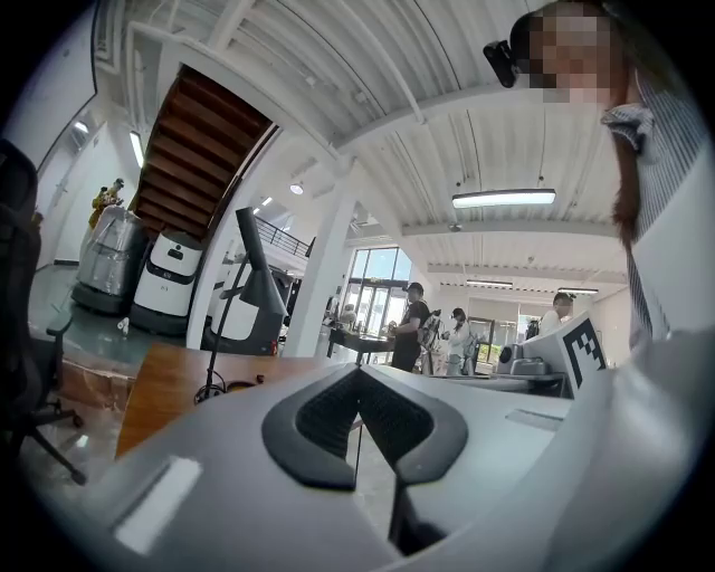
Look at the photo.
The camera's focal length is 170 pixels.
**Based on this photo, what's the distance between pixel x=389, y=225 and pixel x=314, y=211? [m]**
5.653 m

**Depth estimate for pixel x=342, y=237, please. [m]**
1.791 m

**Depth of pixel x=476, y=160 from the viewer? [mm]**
1414 mm

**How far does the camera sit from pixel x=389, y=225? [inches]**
111.3 in

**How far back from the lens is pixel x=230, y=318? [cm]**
136.9 cm

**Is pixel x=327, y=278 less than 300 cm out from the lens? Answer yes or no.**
yes

